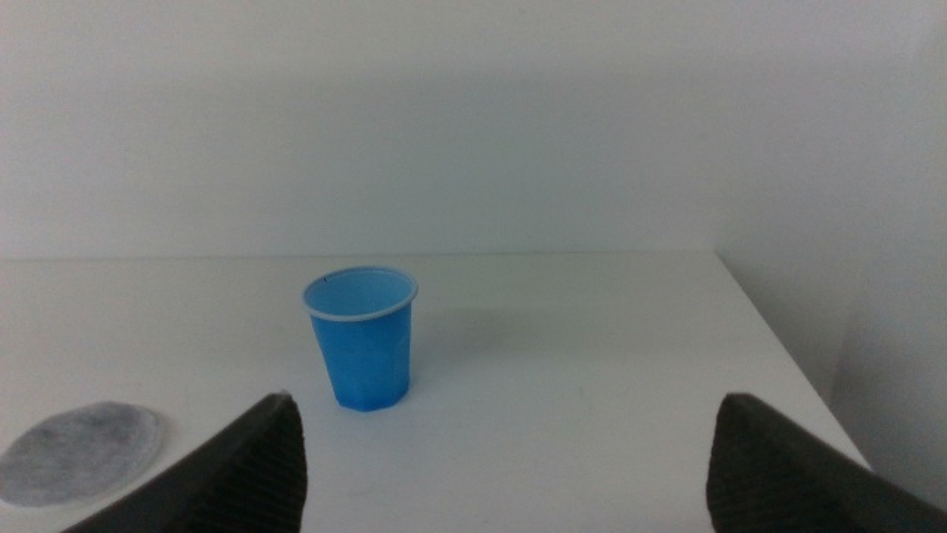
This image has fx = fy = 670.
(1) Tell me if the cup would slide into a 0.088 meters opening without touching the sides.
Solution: Yes
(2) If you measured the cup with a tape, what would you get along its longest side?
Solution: Best guess, 0.093 meters.
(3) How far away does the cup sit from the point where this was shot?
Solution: 0.449 meters or so.
